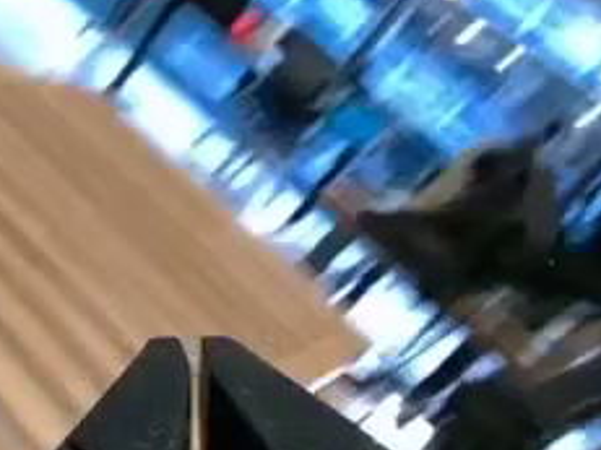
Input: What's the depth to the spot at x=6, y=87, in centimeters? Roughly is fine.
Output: It's about 45 cm away.
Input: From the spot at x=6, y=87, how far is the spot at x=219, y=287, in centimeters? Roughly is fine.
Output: About 17 cm apart.
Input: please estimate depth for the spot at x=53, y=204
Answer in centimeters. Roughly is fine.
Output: Estimated at 36 cm.
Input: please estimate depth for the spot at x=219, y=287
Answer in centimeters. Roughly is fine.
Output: Roughly 42 cm.
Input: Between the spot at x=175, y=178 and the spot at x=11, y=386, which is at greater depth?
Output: The spot at x=175, y=178 is farther.
